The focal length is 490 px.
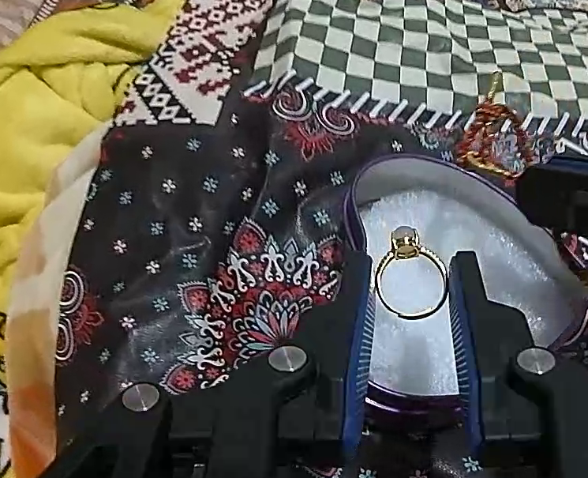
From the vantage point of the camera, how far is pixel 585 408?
0.206 feet

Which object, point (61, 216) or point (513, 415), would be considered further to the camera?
point (61, 216)

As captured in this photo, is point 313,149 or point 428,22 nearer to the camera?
point 313,149

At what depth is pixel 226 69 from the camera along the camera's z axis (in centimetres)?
25.4

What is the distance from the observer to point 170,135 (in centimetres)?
22.7

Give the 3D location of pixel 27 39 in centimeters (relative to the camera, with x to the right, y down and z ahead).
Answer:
(-20.8, -13.1, 30.0)

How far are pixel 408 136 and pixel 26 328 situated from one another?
217 millimetres

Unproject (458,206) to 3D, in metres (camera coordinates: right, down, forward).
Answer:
(0.065, -0.012, 0.184)

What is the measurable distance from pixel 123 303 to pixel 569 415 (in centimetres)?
18.0

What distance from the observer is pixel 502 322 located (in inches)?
3.47

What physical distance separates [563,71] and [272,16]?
0.179 meters

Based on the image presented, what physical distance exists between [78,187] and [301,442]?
8.02 inches

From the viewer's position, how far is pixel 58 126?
29.7 cm

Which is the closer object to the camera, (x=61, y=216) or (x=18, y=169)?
(x=61, y=216)

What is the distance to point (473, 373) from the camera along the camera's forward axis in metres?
0.079

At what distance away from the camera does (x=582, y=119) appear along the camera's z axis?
0.725 feet

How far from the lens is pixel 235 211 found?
0.690 feet

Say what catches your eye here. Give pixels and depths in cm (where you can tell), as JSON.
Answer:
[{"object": "bracelet", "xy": [492, 142]}, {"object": "patchwork bedspread", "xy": [492, 48], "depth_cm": 26.1}, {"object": "gold ring", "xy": [406, 284]}, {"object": "yellow blanket", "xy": [17, 175], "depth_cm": 27.8}]
